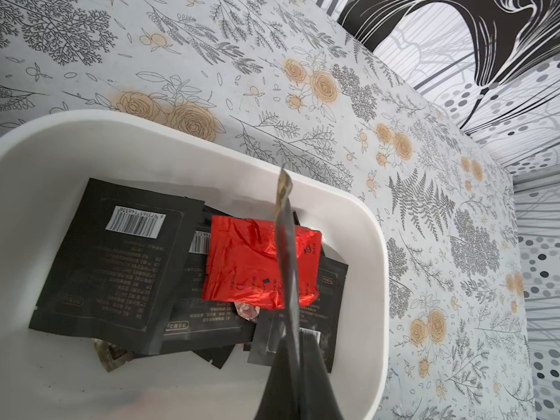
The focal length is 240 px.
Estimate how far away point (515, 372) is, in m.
0.387
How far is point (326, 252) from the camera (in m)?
0.245
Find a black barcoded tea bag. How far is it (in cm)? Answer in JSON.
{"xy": [106, 298], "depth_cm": 13.9}
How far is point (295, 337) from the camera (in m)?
0.075
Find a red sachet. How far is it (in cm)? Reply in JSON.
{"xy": [242, 266], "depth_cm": 16.2}
